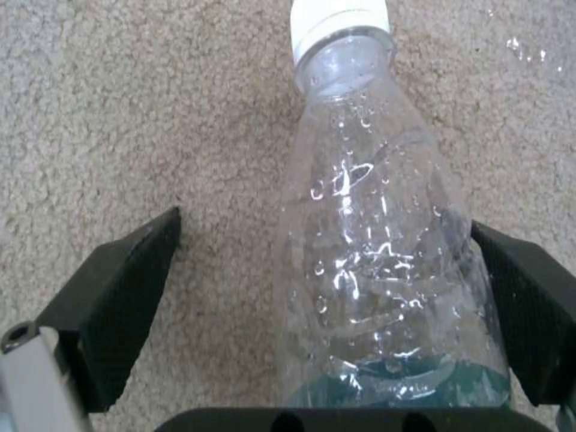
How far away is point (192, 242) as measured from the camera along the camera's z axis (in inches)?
4.96

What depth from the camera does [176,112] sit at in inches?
4.98

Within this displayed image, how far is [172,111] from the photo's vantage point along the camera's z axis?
126mm

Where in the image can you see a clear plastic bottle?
(372,240)
